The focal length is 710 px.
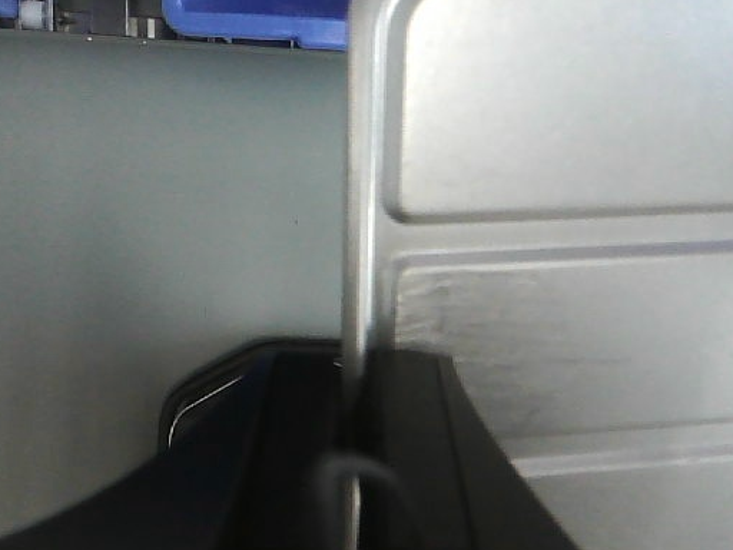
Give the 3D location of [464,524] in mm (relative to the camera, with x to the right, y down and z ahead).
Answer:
(10, 25, 71)

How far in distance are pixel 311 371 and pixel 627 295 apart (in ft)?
0.21

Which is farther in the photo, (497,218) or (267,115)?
(267,115)

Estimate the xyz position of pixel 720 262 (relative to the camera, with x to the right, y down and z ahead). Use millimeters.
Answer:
(66, -2, 135)

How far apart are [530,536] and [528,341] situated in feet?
0.22

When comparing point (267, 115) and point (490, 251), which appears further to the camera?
point (267, 115)

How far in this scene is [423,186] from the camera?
11.7 cm

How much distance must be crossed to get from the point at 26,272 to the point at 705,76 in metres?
0.92

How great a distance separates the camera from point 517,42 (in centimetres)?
11.4

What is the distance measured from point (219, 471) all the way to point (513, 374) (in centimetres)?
7.2

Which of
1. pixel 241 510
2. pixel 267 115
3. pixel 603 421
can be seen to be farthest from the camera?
pixel 267 115

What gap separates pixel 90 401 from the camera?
3.099 ft

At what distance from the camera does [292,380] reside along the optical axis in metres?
0.10

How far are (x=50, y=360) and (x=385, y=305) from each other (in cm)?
91.4

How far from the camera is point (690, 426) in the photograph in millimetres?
147

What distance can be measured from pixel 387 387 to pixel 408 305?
23mm

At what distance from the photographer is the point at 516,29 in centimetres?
11.3

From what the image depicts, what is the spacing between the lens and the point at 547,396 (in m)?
0.14

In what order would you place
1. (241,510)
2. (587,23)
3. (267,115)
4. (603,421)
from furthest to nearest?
(267,115) > (603,421) > (587,23) > (241,510)

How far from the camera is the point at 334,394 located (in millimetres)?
100

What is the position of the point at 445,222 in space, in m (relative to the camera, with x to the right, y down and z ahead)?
(0.013, -0.009, 0.120)

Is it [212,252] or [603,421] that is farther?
[212,252]

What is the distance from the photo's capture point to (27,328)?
2.996 ft
